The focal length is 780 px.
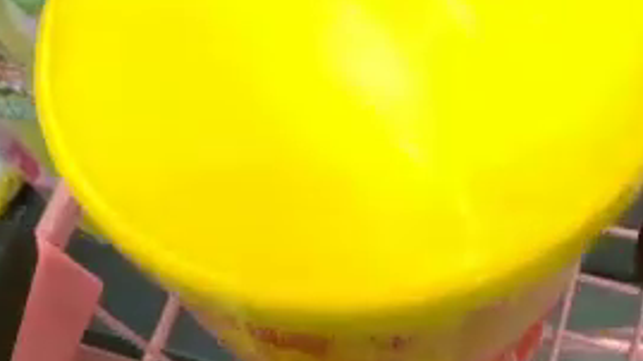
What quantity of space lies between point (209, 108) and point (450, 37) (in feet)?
0.080

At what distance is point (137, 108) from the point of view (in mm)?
79

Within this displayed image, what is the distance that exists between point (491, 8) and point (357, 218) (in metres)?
0.025

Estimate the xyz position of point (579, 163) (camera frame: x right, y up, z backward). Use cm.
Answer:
(2.2, 0.1, -7.1)

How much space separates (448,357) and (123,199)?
43mm

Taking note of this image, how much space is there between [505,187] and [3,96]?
355mm

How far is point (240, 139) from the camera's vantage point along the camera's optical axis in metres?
0.076

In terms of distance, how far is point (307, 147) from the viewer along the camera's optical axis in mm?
75

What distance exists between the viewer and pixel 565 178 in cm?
7.0

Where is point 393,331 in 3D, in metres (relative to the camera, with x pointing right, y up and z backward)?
(0.007, -0.015, -0.075)

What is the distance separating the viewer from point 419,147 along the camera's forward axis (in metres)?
0.073

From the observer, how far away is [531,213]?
0.228ft

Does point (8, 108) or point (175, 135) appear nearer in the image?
point (175, 135)

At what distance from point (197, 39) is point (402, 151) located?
25mm

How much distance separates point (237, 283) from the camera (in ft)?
0.233

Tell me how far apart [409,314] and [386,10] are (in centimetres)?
3.0

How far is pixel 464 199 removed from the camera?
2.78 inches

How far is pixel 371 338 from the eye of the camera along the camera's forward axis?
0.255 ft

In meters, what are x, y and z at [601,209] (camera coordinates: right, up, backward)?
(0.024, -0.003, -0.069)

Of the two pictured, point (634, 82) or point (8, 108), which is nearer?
point (634, 82)

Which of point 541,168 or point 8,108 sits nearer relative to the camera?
point 541,168
